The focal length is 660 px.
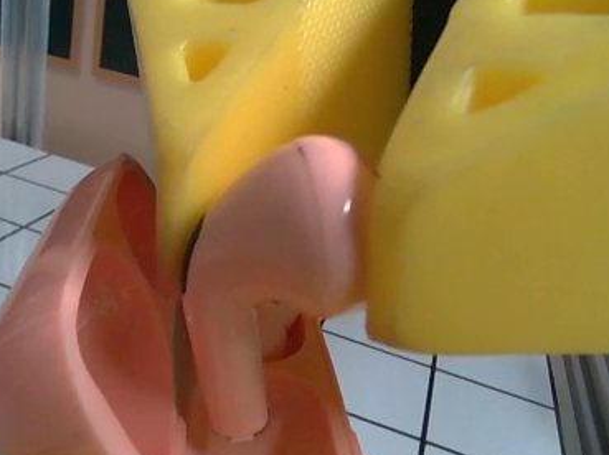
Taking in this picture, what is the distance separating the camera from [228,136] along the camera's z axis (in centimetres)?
5.8

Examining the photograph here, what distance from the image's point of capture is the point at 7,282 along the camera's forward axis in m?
0.516

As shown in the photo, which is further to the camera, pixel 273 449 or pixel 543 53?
pixel 273 449

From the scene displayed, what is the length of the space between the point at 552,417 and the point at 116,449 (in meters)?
0.530

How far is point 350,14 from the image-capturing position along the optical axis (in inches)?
3.01

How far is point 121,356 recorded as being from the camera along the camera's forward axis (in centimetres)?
6.8

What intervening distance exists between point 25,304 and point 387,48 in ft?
0.184

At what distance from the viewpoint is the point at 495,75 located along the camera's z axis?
52 millimetres

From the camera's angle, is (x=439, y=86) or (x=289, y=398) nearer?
(x=439, y=86)

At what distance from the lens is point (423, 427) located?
0.475 metres

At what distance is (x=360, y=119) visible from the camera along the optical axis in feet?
0.277

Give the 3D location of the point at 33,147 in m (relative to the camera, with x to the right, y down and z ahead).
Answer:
(-0.368, -0.109, 0.861)

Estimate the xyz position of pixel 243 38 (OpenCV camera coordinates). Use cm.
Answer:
(-0.6, -1.8, 6.3)

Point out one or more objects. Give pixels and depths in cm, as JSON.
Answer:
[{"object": "pink earbud", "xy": [281, 248], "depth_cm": 5.1}]

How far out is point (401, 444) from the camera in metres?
0.451

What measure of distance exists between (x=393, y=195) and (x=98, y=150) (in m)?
0.866

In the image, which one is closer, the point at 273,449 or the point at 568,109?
the point at 568,109
